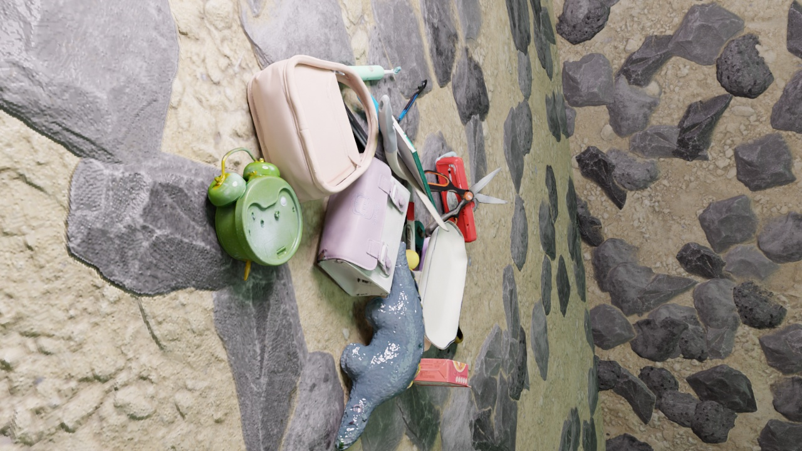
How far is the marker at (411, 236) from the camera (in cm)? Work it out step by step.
Edges: (408, 202), (414, 269)
Actual size across the view ≈ 13.4 cm
Apparent size = sqrt((414 - 408)^2 + (269 - 202)^2) = 67 px
Focal length ≈ 570 px
Distance from the camera = focal length * actual size / apparent size = 570 * 13.4 / 67 = 114.0 cm
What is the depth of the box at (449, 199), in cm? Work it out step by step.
Edges: (443, 154), (469, 242)
Actual size across the view ≈ 21.5 cm
Apparent size = sqrt((469 - 443)^2 + (242 - 154)^2) = 92 px
Distance from the camera = focal length * actual size / apparent size = 570 * 21.5 / 92 = 133.2 cm
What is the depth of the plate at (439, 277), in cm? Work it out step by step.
Edges: (449, 221), (434, 345)
Actual size across the view ≈ 25.6 cm
Apparent size = sqrt((449 - 434)^2 + (345 - 221)^2) = 125 px
Distance from the camera = focal length * actual size / apparent size = 570 * 25.6 / 125 = 116.7 cm
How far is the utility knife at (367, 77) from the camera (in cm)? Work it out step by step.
Edges: (349, 65), (377, 112)
Actual size across the view ≈ 9.7 cm
Apparent size = sqrt((377 - 349)^2 + (112 - 65)^2) = 55 px
Distance from the camera = focal length * actual size / apparent size = 570 * 9.7 / 55 = 100.5 cm
